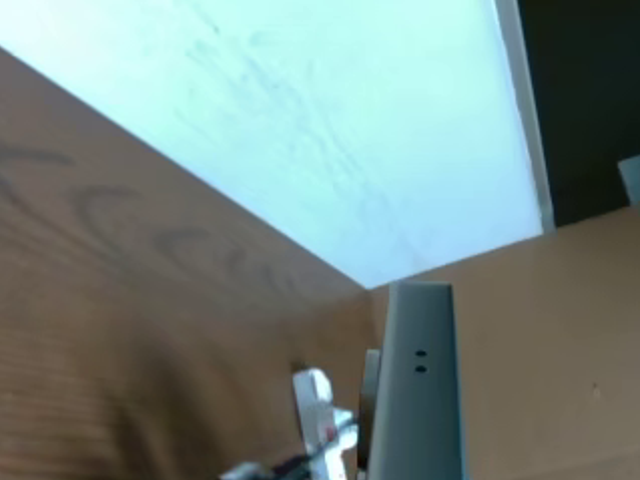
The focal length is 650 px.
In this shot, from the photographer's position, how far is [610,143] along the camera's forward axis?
1.046 metres

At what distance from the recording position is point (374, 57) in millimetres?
613

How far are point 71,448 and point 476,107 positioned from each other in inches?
20.77

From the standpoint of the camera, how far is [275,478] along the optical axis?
431 millimetres

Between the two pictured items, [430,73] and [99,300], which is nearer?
[99,300]

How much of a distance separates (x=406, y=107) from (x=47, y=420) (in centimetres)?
45.7

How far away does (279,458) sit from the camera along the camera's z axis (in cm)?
72.4

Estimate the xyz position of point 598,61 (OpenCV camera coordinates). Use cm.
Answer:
(35.7, -22.8, 81.1)

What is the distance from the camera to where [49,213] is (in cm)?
51.2

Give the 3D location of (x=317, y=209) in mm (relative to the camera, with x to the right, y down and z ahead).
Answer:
(0, -39, 901)

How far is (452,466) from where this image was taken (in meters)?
0.077

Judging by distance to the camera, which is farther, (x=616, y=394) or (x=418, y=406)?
(x=616, y=394)

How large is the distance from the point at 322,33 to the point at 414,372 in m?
0.517

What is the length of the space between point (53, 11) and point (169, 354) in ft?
0.934

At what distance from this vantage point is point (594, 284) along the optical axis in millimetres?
1085

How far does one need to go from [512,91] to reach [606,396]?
587mm

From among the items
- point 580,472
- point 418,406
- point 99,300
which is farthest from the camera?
point 580,472

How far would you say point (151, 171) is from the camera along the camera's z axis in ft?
2.198

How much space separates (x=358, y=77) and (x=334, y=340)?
19.49 inches

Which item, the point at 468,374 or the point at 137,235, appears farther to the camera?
the point at 468,374

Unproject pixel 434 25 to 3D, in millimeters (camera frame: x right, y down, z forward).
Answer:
(104, -191, 589)

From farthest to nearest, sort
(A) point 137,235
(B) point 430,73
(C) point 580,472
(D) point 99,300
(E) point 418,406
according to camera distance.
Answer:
(C) point 580,472 > (B) point 430,73 > (A) point 137,235 > (D) point 99,300 > (E) point 418,406

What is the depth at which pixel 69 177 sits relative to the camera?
54.7 centimetres
